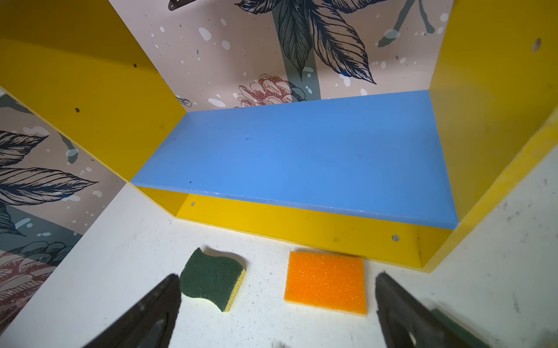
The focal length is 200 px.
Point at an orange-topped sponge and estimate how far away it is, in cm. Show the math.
Position in the image: (326, 282)
Endpoints: (287, 276), (364, 286)
Size in pixels = sqrt((364 - 287)^2 + (286 - 276)^2) = 78 px
Physical size ≈ 11.3 cm
Depth = focal length * physical size / size in pixels = 200 * 11.3 / 78 = 29.0 cm
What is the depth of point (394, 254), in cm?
29.2
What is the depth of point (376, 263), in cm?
30.3
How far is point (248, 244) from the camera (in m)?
0.39
